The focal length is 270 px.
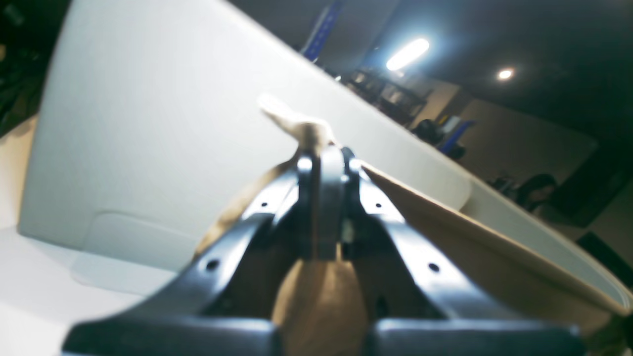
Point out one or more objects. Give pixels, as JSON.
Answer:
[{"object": "t-shirt", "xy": [475, 248]}]

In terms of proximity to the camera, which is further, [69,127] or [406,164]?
[406,164]

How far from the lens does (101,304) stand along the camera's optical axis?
408mm

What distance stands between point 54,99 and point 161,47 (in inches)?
6.40

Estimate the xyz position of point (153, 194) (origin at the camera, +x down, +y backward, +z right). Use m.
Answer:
(0.022, -0.455, -0.287)

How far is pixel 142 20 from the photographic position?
0.350 m

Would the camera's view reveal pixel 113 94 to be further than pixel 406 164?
No

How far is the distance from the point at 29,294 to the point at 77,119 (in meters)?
0.256

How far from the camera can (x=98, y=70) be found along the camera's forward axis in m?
0.361

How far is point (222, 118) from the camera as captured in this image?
431 millimetres

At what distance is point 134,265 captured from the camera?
1.616 ft

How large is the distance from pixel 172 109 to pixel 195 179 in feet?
0.400

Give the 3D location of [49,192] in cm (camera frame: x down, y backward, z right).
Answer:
(1.8, -41.2, -42.5)

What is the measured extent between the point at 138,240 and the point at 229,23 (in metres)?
0.401

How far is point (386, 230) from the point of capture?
0.073 m

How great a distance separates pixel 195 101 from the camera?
0.410 metres

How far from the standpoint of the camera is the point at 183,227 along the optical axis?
49.6 centimetres
